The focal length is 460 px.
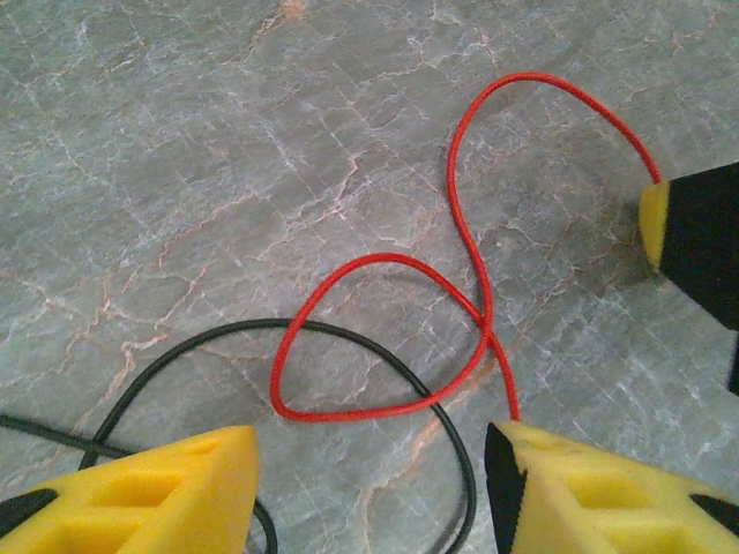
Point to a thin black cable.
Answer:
(346, 335)

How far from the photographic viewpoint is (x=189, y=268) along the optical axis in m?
0.158

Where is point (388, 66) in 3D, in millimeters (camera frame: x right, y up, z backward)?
(10, 89, -191)

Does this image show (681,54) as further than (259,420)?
Yes

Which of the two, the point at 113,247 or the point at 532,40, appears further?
the point at 532,40

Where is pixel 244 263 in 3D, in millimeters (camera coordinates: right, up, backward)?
(-43, 5, -162)

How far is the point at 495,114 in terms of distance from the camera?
0.198 meters

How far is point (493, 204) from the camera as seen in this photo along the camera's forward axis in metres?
0.189

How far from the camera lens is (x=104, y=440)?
14.2 centimetres

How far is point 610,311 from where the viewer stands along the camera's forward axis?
0.190 metres

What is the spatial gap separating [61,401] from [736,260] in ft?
0.722

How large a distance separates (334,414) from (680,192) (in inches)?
5.71

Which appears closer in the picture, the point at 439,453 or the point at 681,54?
the point at 439,453

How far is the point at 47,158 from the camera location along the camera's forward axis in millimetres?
155

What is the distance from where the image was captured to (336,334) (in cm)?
16.2

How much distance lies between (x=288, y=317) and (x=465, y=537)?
9.8cm

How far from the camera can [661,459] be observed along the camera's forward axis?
0.182 m

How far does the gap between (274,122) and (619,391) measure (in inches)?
6.90
